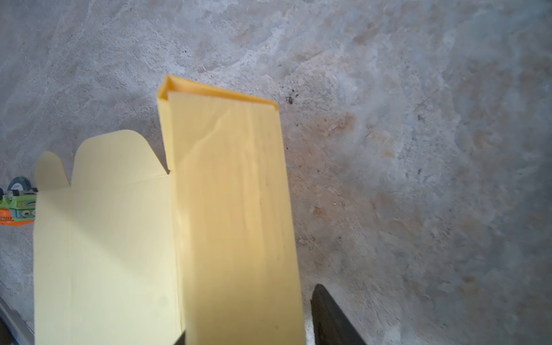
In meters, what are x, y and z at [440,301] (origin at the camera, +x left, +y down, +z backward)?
(-0.109, 0.067, -0.120)

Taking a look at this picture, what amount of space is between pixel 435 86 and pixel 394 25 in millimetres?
50

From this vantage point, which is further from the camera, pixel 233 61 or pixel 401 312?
pixel 233 61

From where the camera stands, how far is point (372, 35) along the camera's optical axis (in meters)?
0.141

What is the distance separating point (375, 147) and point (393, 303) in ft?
0.320

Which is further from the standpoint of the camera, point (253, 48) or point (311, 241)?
point (253, 48)

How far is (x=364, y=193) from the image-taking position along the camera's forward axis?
0.445 ft

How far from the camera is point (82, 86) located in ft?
0.724

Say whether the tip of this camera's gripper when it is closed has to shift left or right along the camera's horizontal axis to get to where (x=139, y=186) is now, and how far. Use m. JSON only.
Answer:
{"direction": "left", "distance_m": 0.115}

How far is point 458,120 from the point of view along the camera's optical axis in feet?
0.405

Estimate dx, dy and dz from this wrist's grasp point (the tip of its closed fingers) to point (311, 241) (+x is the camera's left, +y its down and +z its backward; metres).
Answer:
(-0.035, -0.012, -0.048)

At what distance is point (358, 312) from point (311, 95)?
0.150m

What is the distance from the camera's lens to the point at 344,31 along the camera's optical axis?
0.480 ft

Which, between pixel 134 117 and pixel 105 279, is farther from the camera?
pixel 134 117

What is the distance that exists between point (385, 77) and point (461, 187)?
0.083m

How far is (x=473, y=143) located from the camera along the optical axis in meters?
0.121

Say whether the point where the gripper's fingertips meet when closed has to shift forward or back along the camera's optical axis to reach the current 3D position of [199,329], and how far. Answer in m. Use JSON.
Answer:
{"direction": "back", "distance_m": 0.035}

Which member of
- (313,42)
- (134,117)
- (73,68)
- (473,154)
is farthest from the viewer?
(73,68)

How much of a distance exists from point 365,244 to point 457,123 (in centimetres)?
9.2

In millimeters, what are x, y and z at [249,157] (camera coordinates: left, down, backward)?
(6, -9, -71)

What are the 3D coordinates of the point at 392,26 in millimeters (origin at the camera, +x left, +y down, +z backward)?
(-90, -106, -137)

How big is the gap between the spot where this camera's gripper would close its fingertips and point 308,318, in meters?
0.067

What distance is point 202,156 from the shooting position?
2.56 inches

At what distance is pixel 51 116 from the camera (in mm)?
232

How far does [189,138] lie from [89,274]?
187mm

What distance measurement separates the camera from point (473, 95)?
122 mm

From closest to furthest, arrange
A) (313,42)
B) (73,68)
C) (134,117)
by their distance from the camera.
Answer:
1. (313,42)
2. (134,117)
3. (73,68)
